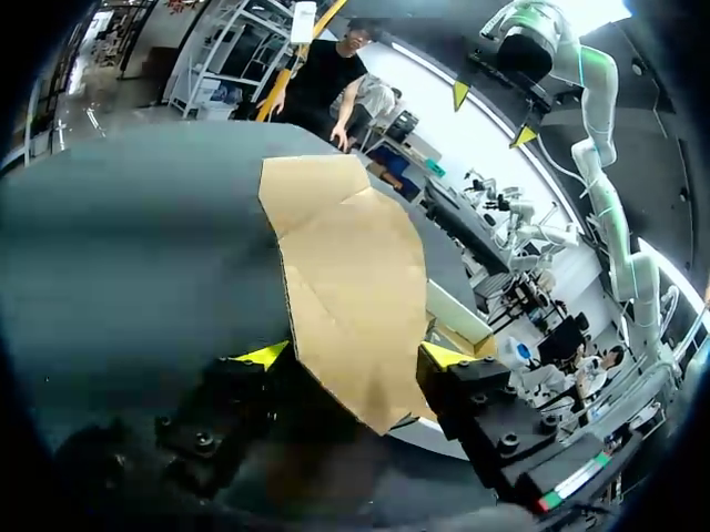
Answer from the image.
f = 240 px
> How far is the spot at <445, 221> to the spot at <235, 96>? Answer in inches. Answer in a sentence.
The segment joining the spot at <445, 221> and the spot at <235, 96> has a length of 121.0 in.
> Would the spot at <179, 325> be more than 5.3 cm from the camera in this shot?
Yep
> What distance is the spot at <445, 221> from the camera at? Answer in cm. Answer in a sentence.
The distance between the lens and the spot at <445, 221> is 126.7 cm.
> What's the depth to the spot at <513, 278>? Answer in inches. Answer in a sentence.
The spot at <513, 278> appears at a camera distance of 66.2 in.
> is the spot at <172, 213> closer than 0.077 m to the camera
Nope
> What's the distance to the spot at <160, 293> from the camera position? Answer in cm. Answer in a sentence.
The distance between the lens and the spot at <160, 293> is 12.1 cm.
